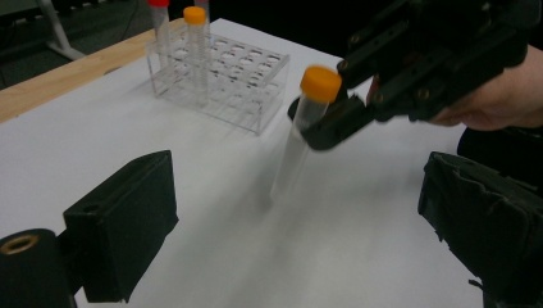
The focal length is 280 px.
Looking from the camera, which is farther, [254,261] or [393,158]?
[393,158]

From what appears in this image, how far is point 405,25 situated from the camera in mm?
172

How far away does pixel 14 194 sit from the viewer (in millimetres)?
249

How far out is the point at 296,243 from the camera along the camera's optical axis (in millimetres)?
249

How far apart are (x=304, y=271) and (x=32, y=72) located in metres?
1.741

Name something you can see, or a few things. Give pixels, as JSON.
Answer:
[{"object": "transparent rack", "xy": [237, 82]}]

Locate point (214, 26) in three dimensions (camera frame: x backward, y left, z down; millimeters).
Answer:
(-549, 113, -254)

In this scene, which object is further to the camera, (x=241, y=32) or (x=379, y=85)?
(x=241, y=32)

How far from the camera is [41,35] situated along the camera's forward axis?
5.353ft

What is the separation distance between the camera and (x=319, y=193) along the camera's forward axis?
292 mm

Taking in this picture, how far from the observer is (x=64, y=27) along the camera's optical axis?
1.752 metres

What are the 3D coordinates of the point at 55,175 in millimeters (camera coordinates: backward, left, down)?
(-268, 210, 20)

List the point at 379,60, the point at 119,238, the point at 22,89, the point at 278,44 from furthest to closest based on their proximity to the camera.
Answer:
the point at 278,44
the point at 22,89
the point at 379,60
the point at 119,238

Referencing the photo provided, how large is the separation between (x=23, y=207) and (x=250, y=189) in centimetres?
20.1

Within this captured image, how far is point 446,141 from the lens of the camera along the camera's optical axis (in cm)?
37.4

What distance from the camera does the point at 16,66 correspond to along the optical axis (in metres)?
1.397

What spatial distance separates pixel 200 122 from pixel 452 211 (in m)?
0.308

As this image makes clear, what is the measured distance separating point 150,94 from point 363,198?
11.82 inches
